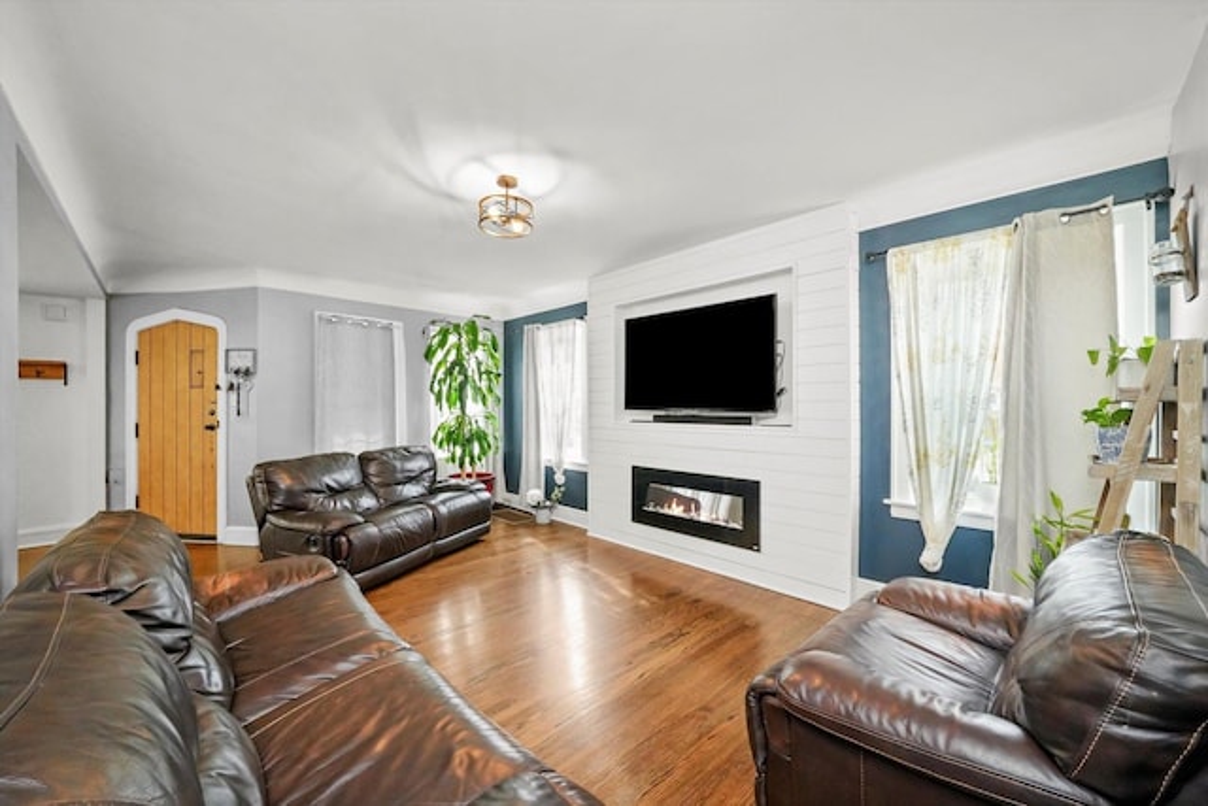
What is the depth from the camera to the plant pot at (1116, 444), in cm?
198.1
